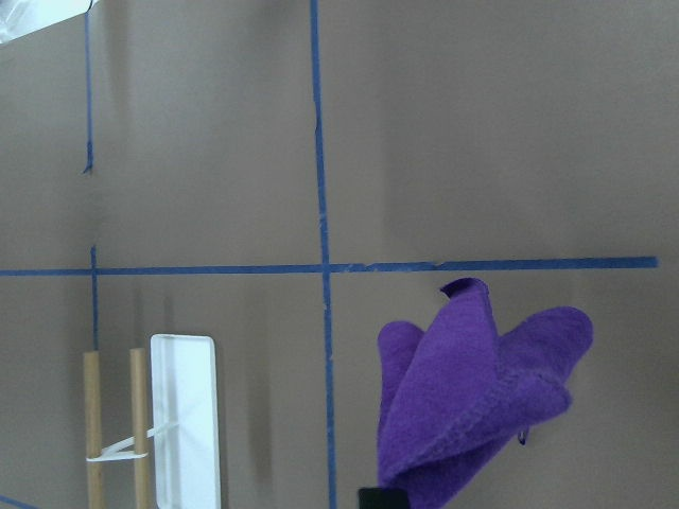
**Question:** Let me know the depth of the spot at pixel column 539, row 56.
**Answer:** 46.3 centimetres

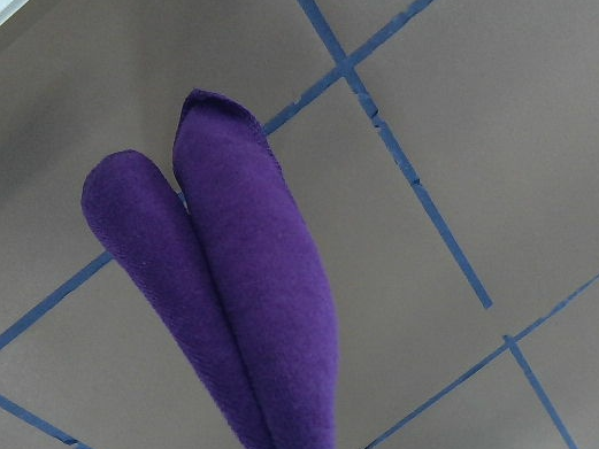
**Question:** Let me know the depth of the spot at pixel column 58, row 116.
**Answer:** 36.5 centimetres

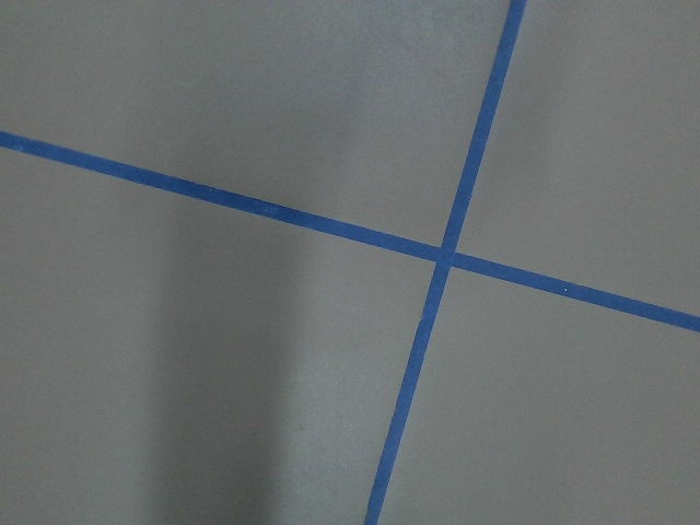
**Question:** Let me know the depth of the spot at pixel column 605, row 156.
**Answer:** 33.3 centimetres

